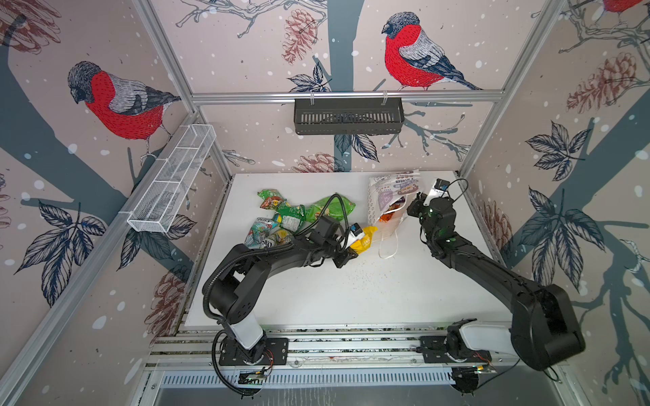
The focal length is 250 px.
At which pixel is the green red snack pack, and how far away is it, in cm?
(272, 198), 105.6 cm
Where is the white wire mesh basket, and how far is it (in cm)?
(153, 213), 70.0 cm
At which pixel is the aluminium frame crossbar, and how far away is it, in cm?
(196, 97), 93.4 cm
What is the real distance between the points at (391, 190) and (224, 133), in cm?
75.4
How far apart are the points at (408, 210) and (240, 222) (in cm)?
69.4
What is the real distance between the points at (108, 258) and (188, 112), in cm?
60.9
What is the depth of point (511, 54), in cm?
85.1
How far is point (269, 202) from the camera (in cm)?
105.3
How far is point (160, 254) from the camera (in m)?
0.81
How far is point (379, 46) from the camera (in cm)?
84.4
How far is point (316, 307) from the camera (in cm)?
83.6
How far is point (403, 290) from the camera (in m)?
0.87
